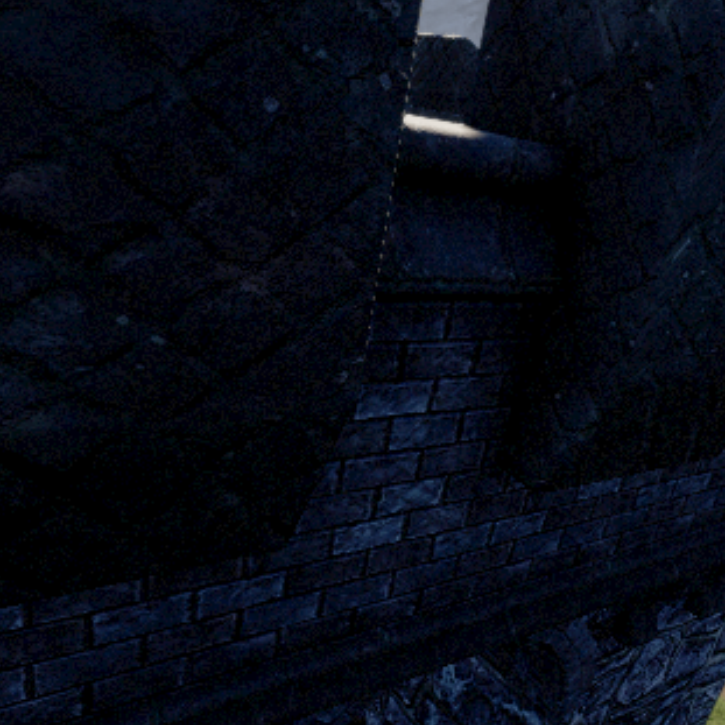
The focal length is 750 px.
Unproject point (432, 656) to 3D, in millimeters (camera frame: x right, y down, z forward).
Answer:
(370, 1551, 3712)

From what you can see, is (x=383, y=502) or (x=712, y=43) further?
(x=383, y=502)

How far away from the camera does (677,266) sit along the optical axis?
2598 mm

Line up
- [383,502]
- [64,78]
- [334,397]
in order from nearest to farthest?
[64,78]
[334,397]
[383,502]

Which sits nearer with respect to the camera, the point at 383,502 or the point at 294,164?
the point at 294,164

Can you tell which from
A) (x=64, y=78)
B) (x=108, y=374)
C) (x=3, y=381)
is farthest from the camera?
(x=108, y=374)

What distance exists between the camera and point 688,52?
2.54 metres

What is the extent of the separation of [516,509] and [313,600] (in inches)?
44.1

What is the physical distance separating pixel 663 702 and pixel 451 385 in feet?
19.2

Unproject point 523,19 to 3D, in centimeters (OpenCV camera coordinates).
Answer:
(63, -129, 312)

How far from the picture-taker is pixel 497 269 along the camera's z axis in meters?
2.76

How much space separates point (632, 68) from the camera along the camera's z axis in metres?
2.71

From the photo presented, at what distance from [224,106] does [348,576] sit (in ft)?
6.64

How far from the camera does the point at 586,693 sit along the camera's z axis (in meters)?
5.70

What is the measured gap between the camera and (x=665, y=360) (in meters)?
2.76

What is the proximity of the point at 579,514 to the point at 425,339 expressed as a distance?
164 cm

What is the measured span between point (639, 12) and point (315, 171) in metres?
1.60

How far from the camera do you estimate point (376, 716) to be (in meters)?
7.84

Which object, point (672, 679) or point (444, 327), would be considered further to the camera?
point (672, 679)

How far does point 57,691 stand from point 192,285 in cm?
164

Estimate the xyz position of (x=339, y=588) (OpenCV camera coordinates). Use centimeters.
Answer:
(-9, 96, 301)

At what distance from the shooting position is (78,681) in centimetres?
245

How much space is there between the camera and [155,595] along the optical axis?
251 centimetres
